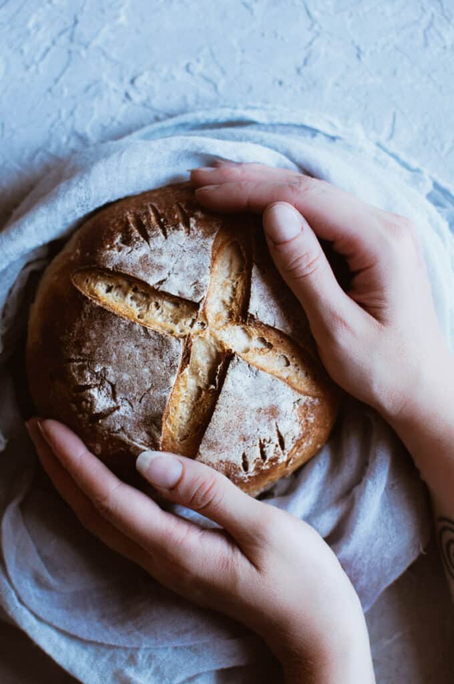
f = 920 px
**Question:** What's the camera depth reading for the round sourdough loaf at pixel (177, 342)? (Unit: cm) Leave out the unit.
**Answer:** 49.0

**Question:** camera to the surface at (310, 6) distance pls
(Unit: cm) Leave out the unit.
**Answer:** 62.1

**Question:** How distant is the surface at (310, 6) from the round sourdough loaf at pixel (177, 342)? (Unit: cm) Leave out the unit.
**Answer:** 27.4

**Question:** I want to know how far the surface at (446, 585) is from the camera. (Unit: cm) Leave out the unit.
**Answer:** 58.7

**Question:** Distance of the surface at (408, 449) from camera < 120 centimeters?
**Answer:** Yes

